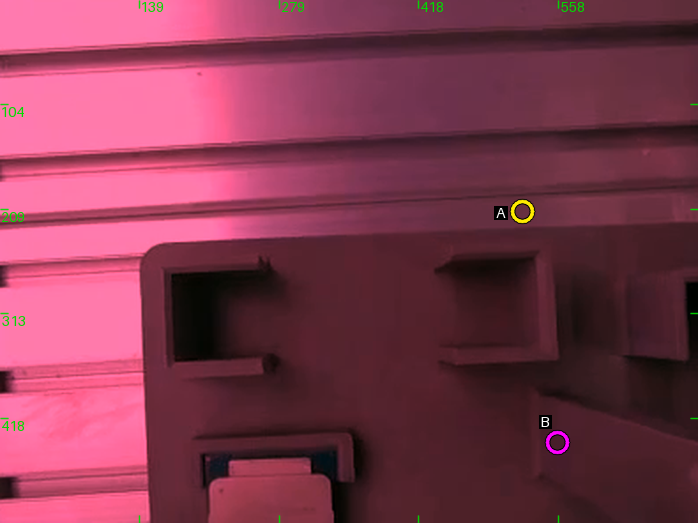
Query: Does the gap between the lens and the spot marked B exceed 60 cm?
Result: no
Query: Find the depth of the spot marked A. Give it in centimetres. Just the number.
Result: 27.1
